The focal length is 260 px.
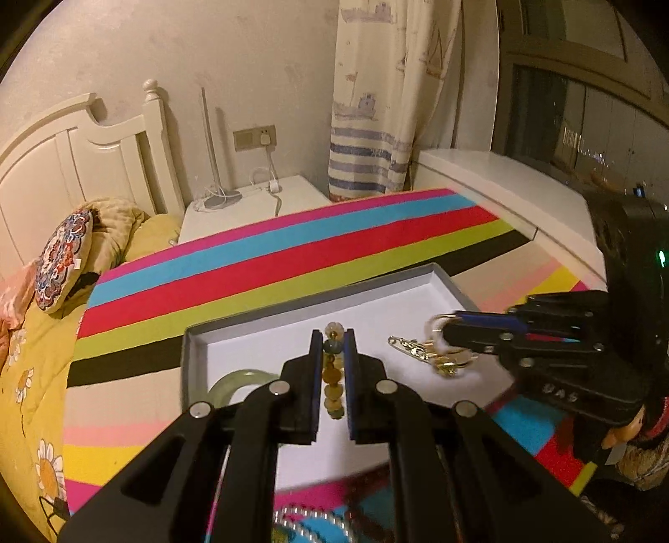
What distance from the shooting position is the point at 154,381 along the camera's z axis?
21.2 cm

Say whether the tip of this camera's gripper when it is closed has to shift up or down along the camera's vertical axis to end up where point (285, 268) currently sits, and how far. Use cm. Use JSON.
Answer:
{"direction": "up", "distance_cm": 4.3}

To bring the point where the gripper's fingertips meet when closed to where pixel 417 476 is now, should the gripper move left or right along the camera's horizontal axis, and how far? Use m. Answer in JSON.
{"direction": "right", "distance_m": 0.020}

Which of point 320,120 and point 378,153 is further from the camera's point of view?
point 320,120

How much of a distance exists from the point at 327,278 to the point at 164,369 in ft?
0.759

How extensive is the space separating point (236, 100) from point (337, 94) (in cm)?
41.2

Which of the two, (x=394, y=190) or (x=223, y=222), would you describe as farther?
(x=223, y=222)

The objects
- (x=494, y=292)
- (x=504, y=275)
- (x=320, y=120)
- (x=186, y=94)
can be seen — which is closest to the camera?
(x=494, y=292)

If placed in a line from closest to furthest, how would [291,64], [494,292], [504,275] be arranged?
[494,292]
[504,275]
[291,64]

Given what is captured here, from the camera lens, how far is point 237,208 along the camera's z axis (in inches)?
33.51

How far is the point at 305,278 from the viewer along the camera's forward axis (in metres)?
0.333

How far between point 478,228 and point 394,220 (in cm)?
16.7

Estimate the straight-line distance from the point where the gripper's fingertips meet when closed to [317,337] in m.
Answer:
0.018

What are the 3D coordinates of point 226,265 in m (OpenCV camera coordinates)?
(-0.159, -0.015, 0.360)

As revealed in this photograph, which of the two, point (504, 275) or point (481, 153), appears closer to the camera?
point (504, 275)

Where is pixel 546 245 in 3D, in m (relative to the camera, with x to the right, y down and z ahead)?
(0.414, -0.058, 0.373)

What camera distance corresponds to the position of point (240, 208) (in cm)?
85.0

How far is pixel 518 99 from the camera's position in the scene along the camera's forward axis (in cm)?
58.7

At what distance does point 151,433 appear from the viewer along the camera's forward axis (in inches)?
6.56

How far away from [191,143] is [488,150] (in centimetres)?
116.3

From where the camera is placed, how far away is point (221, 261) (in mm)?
368

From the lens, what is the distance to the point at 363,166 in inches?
32.15

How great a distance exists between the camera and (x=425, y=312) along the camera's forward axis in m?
0.278

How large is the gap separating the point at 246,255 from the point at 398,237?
0.240 meters

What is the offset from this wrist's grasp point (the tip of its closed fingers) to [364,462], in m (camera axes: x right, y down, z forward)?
(0.024, 0.112, 0.032)

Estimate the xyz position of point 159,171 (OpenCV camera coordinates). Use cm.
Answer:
(-68.4, -40.8, 78.0)

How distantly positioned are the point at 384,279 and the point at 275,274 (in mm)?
147
